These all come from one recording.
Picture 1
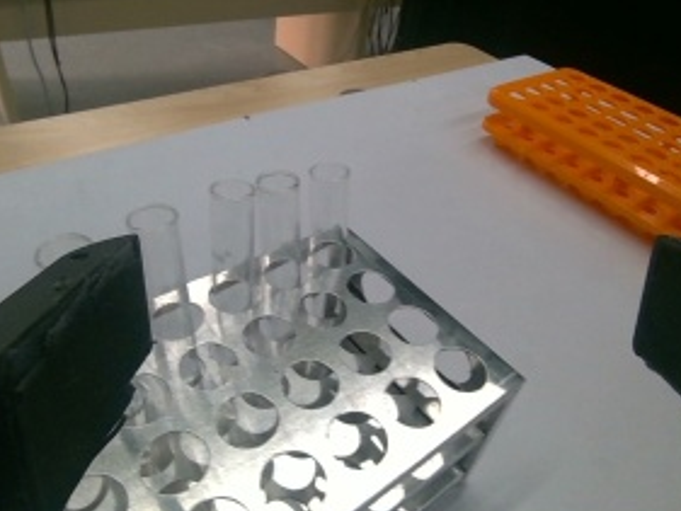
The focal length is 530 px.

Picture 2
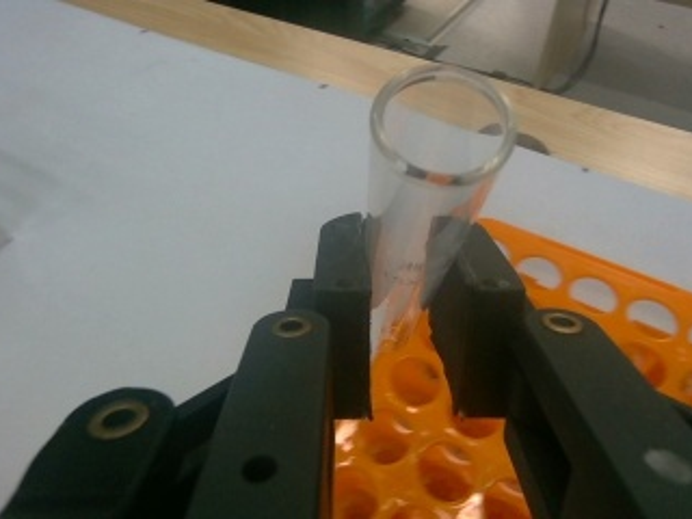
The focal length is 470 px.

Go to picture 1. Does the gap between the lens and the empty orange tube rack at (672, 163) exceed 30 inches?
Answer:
no
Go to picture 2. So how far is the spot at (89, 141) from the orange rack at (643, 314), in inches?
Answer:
14.1 inches
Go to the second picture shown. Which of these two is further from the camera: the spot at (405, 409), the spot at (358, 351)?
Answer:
the spot at (405, 409)
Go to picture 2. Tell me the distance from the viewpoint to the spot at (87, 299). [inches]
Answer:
10.2 inches
